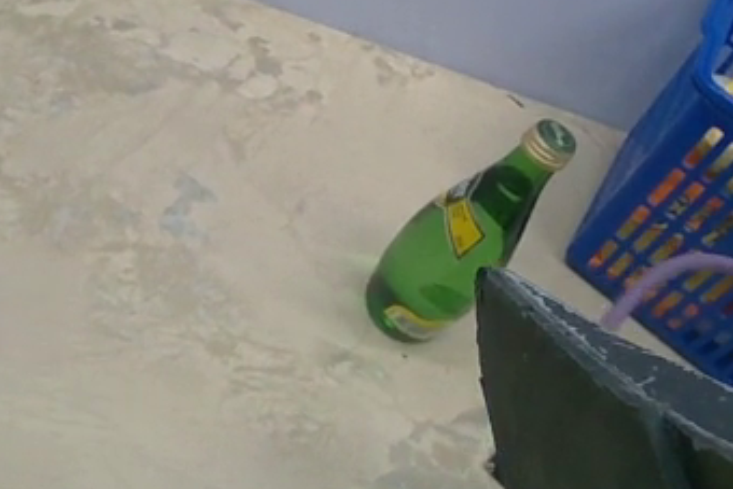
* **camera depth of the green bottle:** 50 cm
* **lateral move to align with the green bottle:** Right by 12 cm
